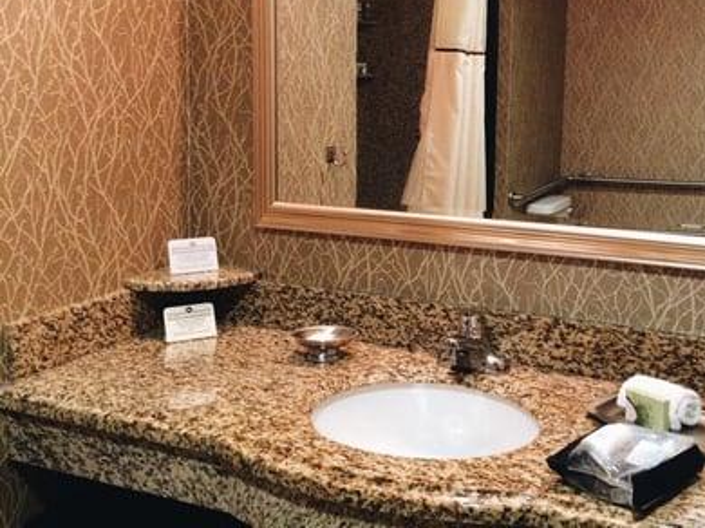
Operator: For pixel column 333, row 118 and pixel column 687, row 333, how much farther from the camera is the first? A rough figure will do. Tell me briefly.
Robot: Pixel column 333, row 118 is 0.3 metres farther back.
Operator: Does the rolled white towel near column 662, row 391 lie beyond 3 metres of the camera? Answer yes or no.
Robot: no
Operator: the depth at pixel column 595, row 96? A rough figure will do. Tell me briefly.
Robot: Maybe 2.0 metres.
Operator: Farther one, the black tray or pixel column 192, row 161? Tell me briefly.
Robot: It's pixel column 192, row 161.
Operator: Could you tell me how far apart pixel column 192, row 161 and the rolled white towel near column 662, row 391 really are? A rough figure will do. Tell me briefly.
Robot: My estimate is 1.1 metres.
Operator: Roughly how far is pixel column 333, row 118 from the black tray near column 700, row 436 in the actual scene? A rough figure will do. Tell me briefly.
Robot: Close to 0.9 metres.
